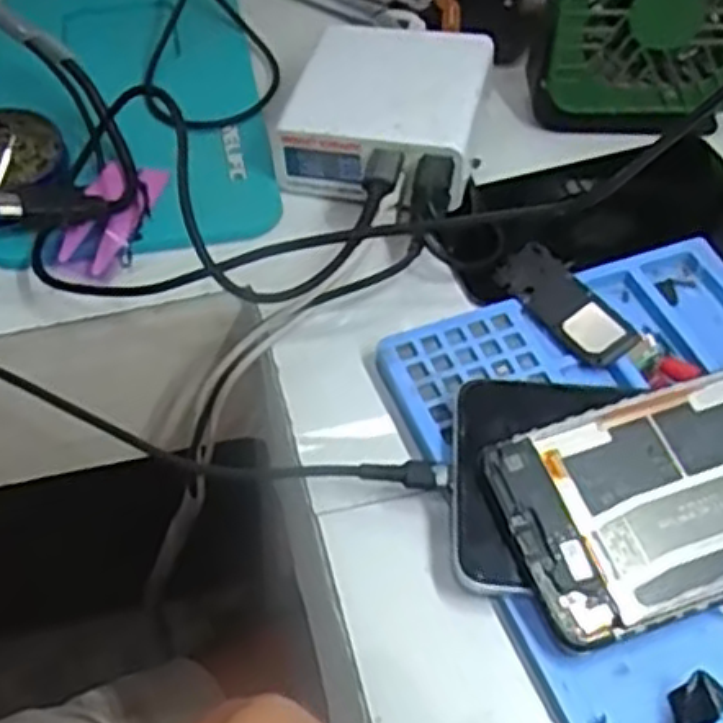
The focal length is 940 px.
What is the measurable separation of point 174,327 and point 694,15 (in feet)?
0.906

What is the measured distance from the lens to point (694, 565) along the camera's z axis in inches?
12.56

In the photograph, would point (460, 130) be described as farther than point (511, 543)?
Yes

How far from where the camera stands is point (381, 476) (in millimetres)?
342

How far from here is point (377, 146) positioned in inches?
16.30

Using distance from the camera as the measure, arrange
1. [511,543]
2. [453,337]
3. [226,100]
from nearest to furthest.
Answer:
[511,543] → [453,337] → [226,100]

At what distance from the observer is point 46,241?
1.338ft

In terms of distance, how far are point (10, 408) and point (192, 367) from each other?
0.278 feet

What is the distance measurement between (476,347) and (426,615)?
0.108 meters

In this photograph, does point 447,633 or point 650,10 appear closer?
point 447,633

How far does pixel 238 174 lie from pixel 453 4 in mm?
181

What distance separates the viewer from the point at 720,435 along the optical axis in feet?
1.125

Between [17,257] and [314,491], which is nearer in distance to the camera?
[314,491]

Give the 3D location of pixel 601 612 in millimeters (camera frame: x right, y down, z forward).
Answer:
(73, 77, 306)

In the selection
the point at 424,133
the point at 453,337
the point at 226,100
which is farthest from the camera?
the point at 226,100

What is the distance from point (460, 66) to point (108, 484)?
0.351 metres

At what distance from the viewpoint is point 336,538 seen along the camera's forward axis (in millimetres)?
335

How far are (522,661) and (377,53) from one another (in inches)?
11.12

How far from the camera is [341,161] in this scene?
0.427 metres

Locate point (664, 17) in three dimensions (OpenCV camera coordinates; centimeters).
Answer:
(13.8, -15.8, 43.5)

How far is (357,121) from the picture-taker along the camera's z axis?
415 mm

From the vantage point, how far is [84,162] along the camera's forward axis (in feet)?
1.389

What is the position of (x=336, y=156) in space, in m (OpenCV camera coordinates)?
(-0.012, -0.093, 0.425)
